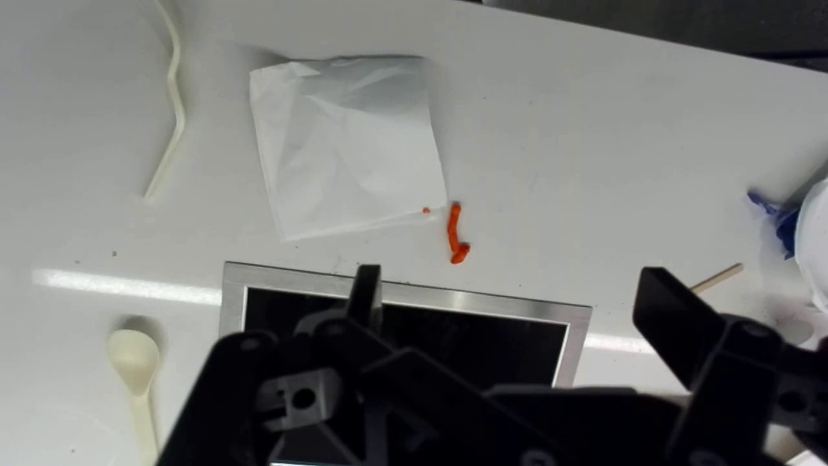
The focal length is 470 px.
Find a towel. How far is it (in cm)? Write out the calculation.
Location: (352, 142)
Opposite edges: (332, 59), (363, 231)
Apparent span = √((363 - 332)² + (231 - 59)²) = 175 px
True span ≈ 12.1 cm
Depth = focal length × true span / apparent span = 470 × 12.1 / 175 = 32.5 cm
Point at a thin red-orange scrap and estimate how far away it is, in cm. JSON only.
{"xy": [453, 229], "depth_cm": 35.4}
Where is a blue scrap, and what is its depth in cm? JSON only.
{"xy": [786, 229], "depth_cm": 37.0}
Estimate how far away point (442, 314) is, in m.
0.38
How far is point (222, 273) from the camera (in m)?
0.35
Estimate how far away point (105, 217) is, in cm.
33.3
